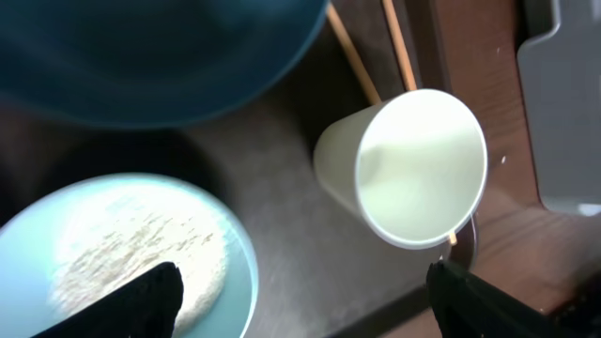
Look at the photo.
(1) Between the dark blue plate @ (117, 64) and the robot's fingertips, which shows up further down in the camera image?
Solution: the robot's fingertips
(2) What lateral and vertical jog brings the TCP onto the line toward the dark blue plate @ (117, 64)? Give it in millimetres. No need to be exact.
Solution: left: 104, up: 50
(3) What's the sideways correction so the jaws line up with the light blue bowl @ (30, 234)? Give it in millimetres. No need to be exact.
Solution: left: 126
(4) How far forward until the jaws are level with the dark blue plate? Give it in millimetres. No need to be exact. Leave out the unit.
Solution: 109
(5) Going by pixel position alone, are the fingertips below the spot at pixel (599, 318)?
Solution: no
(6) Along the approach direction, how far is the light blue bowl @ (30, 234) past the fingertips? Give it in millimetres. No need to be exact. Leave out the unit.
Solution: 42
